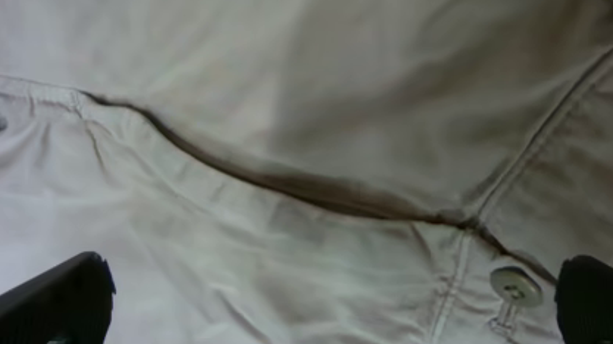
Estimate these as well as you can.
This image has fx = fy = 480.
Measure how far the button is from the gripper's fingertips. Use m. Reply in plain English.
The button is 0.100 m away.
